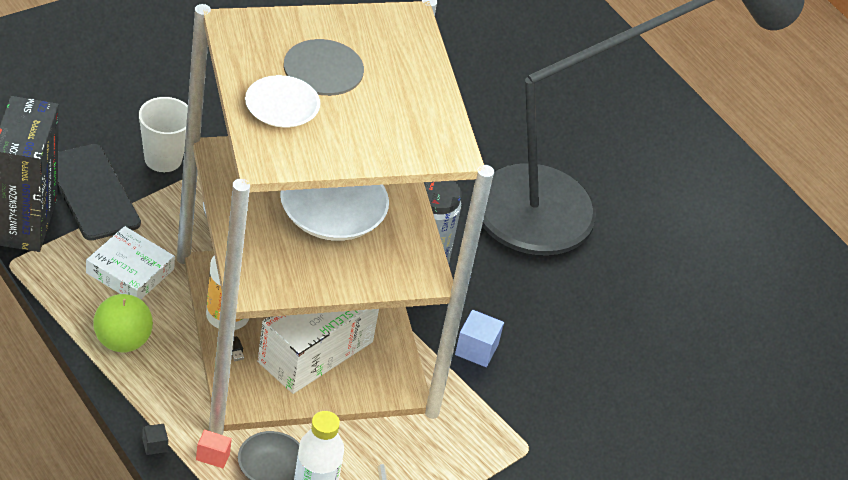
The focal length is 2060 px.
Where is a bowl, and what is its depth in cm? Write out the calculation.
Location: (337, 210)
Opposite edges: (289, 216), (386, 211)
Apparent span = √((386 − 289)² + (216 − 211)²) = 97 px
Real span ≈ 11.1 cm
Depth = focal length × real span / apparent span = 2060 × 11.1 / 97 = 235.7 cm
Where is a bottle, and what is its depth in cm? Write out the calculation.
Location: (320, 449)
Opposite edges: (300, 443), (343, 450)
Apparent span = √((343 − 300)² + (450 − 443)²) = 44 px
Real span ≈ 4.7 cm
Depth = focal length × real span / apparent span = 2060 × 4.7 / 44 = 220.0 cm
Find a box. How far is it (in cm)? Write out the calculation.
Location: (28, 171)
Opposite edges: (27, 249), (29, 99)
Apparent span = √((29 − 27)² + (249 − 99)²) = 150 px
Real span ≈ 18.9 cm
Depth = focal length × real span / apparent span = 2060 × 18.9 / 150 = 259.6 cm
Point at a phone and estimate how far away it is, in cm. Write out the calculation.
Location: (94, 193)
Opposite edges: (67, 205), (118, 180)
Apparent span = √((118 − 67)² + (205 − 180)²) = 57 px
Real span ≈ 7.7 cm
Depth = focal length × real span / apparent span = 2060 × 7.7 / 57 = 278.3 cm
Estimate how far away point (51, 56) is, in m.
2.816
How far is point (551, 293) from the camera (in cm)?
263.8
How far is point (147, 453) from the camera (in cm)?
236.8
